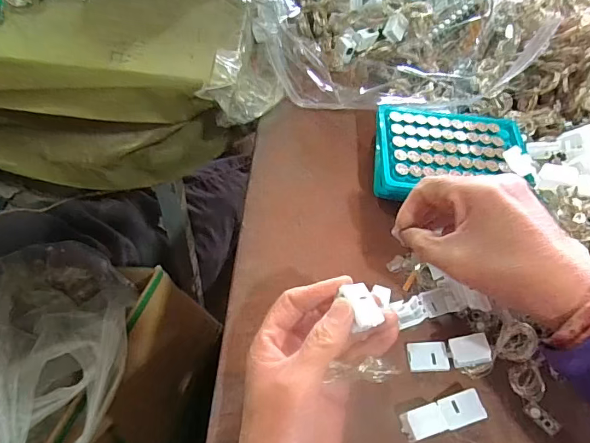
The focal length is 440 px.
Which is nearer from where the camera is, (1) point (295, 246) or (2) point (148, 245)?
(1) point (295, 246)

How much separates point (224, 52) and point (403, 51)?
0.20 metres

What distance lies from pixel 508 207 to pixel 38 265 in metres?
0.64

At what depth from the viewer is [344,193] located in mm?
397

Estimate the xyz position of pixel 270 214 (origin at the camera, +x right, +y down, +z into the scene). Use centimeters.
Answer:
(-2.1, -0.6, 37.5)

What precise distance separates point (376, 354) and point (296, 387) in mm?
67

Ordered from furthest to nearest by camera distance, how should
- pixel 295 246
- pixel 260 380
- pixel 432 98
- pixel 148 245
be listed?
1. pixel 148 245
2. pixel 432 98
3. pixel 295 246
4. pixel 260 380

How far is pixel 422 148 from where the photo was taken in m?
0.39

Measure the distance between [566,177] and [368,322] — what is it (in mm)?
216

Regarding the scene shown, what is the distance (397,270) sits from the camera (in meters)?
0.36

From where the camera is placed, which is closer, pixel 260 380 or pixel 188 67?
pixel 260 380

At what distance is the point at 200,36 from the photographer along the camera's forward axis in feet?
1.44

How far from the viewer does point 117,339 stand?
0.48 m

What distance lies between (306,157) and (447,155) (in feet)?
0.41

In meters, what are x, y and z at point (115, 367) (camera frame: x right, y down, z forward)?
(-0.194, 0.157, 0.471)

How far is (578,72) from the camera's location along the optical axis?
0.43 metres

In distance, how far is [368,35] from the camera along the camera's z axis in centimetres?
48.4

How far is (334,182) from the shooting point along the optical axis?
1.328 ft

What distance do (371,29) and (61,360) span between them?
515 millimetres

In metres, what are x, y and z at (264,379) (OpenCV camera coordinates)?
(-0.017, 0.088, 0.248)

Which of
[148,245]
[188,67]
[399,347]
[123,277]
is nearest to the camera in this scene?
[399,347]

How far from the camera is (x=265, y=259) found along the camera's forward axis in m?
0.35

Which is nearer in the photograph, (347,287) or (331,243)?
(347,287)
